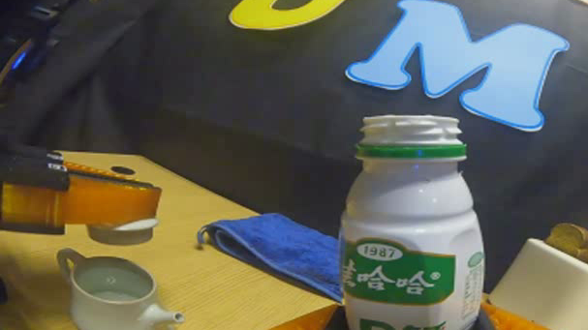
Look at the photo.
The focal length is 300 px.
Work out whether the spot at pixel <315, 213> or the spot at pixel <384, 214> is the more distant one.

the spot at pixel <315, 213>

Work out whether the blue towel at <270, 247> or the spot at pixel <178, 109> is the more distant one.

the spot at pixel <178, 109>

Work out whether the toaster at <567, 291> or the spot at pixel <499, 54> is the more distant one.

the spot at pixel <499, 54>

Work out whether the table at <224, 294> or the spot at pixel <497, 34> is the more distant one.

the spot at pixel <497, 34>

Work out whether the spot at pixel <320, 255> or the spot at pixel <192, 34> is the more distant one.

the spot at pixel <192, 34>

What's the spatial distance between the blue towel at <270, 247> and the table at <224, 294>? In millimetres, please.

around 108 mm

